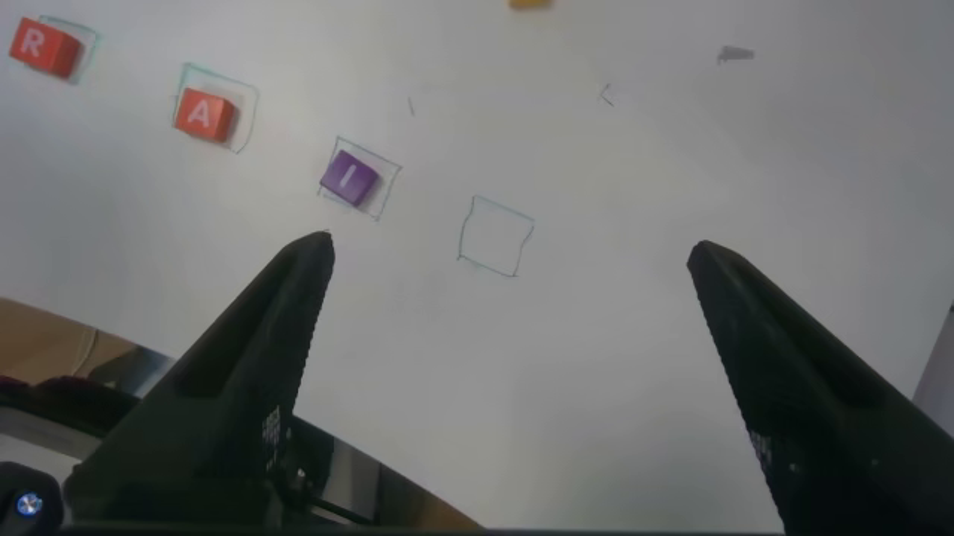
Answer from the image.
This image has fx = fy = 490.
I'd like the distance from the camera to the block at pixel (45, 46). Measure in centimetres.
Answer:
33.5 centimetres
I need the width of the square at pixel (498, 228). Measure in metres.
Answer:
0.047 metres
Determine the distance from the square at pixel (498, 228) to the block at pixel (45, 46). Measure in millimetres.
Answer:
343 millimetres
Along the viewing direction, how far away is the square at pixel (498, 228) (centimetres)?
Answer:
36.8 centimetres
